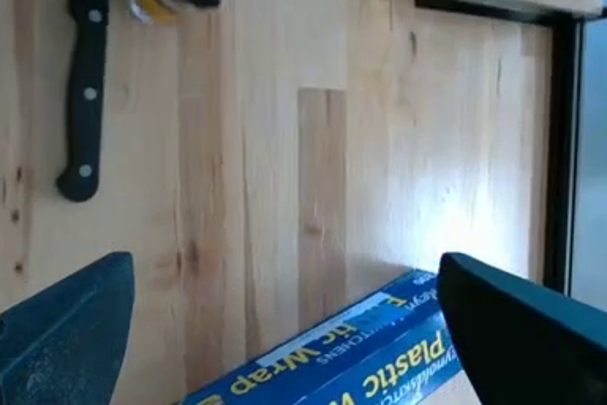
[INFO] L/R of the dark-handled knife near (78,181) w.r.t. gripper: Left.
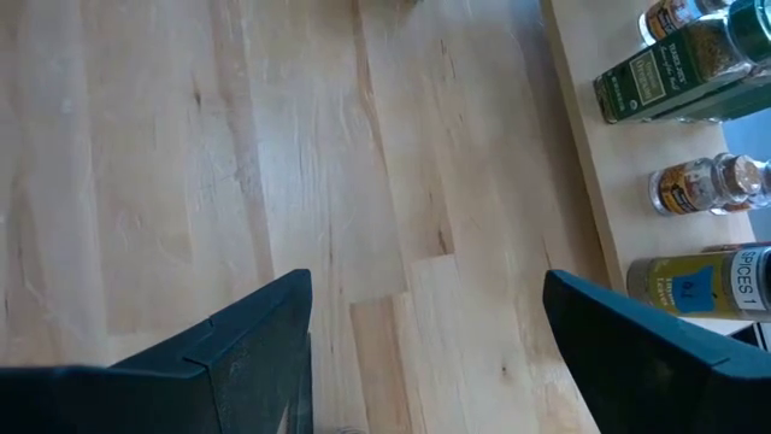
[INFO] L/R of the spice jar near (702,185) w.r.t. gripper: Right.
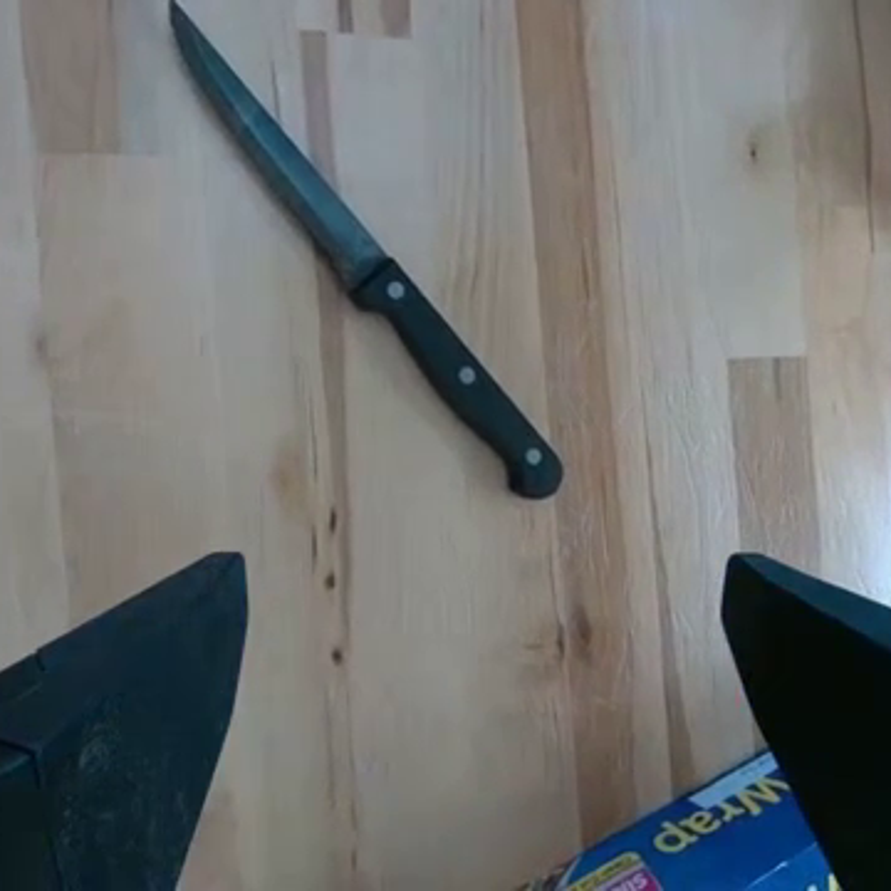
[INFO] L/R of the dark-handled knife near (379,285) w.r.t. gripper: Left.
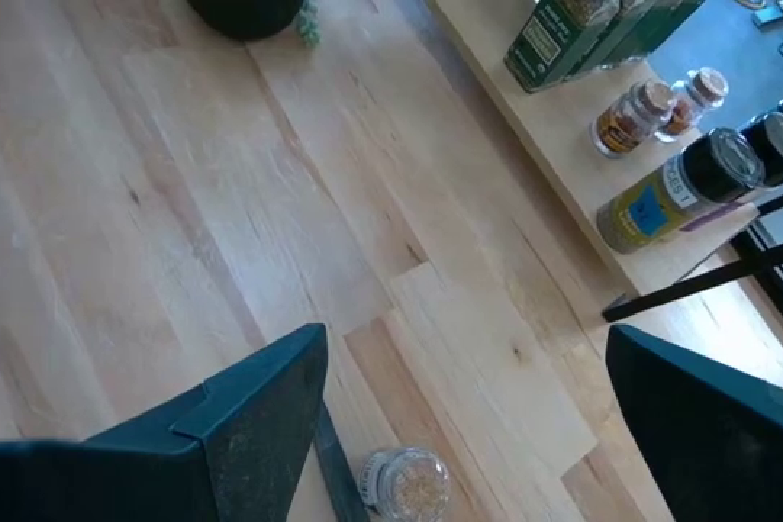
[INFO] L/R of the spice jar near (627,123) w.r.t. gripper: Right.
